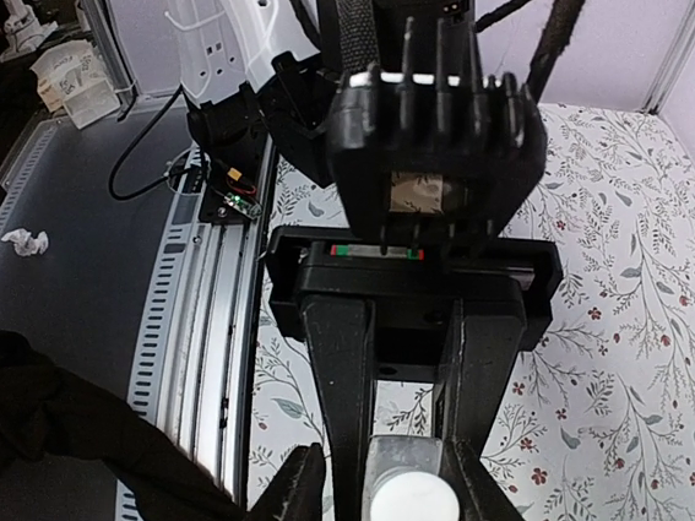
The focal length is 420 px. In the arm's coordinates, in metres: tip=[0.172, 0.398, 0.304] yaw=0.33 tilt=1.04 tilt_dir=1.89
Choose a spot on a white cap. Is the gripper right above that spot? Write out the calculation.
White cap: at (414, 508)
Going straight down, the gripper lands at: (379, 461)
Offset right in the picture ≈ 0.005 m
Offset up in the picture ≈ -0.012 m
Picture right, in the arm's axes = (cos(yaw), sin(yaw)) = (cos(0.33), sin(0.33)) = (0.946, 0.324)
Picture up, in the arm's axes = (-sin(yaw), cos(yaw)) = (-0.324, 0.946)
Move = offset right × picture right + offset up × picture up = 0.005 × (0.946, 0.324) + (-0.012) × (-0.324, 0.946) = (0.009, -0.010) m
New position = tip + move = (0.172, 0.398) + (0.009, -0.010) = (0.181, 0.388) m
Length of the move = √(0.009² + (-0.010)²) = 0.013 m
Lined up (within 0.02 m)? 0.013 < 0.02, so yes
